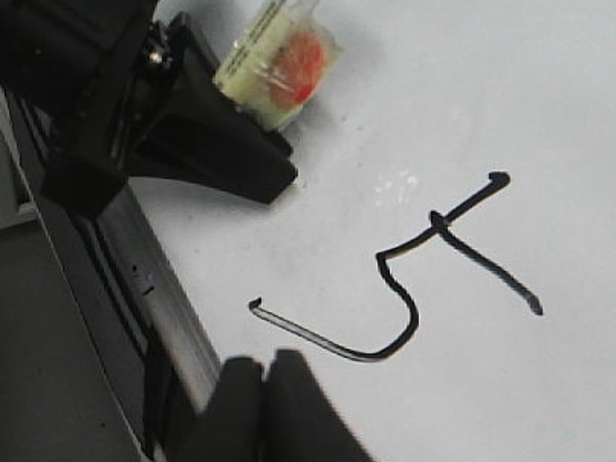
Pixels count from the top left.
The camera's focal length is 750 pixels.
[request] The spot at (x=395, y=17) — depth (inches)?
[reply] I'd say 12 in.
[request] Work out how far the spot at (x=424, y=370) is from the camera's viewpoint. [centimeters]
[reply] About 28 cm from the camera.
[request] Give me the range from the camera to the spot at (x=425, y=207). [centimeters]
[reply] Its depth is about 29 cm.
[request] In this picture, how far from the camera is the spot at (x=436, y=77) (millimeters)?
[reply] It's roughly 298 mm from the lens.
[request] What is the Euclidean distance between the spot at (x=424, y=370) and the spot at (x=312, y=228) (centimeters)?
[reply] The distance is about 7 cm.
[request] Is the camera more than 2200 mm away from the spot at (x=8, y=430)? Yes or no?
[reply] No.
